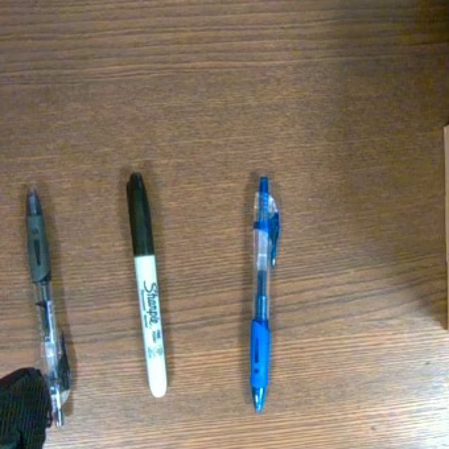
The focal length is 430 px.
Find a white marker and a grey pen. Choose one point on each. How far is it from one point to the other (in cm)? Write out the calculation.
White marker: at (138, 200), depth ≈ 26.0 cm
Grey pen: at (53, 345), depth ≈ 26.0 cm
Offset in the image plane ≈ 10.2 cm
Depth offset = 26.0 - 26.0 = 0.0 cm
Distance = sqrt(offset in the image plane^2 + depth offset^2) = sqrt(10.2^2 + 0.0^2) = 10.2 cm
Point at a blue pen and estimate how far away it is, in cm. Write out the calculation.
Location: (267, 217)
Opposite edges: (261, 411), (268, 187)
Size in the image = sqrt((268 - 261)^2 + (411 - 187)^2) = 224 px
Real size ≈ 13.9 cm
Distance from the camera = focal length * real size / size in the image = 430 * 13.9 / 224 = 26.7 cm
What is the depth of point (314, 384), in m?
0.271
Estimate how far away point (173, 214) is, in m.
0.270
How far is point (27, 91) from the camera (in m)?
0.267
